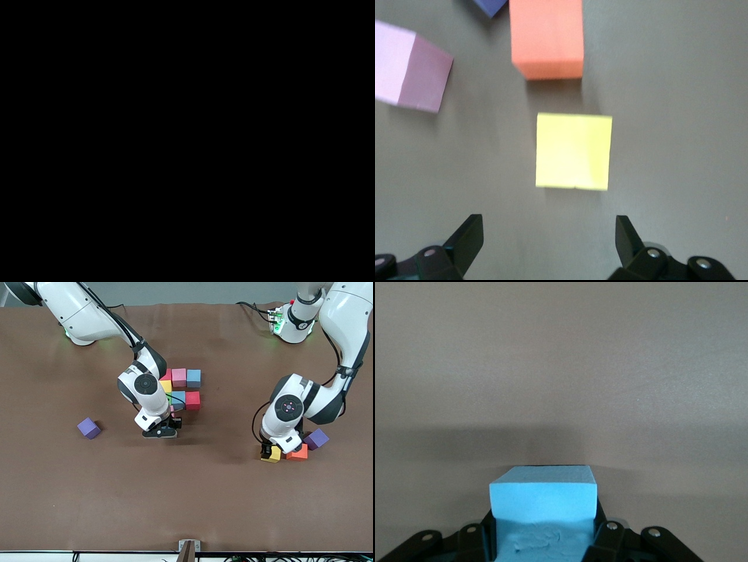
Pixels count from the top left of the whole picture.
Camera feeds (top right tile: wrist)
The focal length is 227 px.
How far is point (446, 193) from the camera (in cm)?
26.0
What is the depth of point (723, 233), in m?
0.248
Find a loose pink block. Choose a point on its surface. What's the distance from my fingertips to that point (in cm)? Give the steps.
Where the fingertips would meet: at (548, 228), depth ≈ 16.4 cm
Loose pink block: at (410, 66), depth ≈ 19.4 cm
Forward = object depth − fingertip depth = 19.4 − 16.4 = 3.0 cm
Right of the fingertips ≈ -12.3 cm
Down from the fingertips ≈ -12.8 cm
Straight-line distance = √(forward² + right² + down²) = √(3.0² + (-12.3)² + (-12.8)²) = 18.0 cm
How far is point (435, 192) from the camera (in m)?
0.260
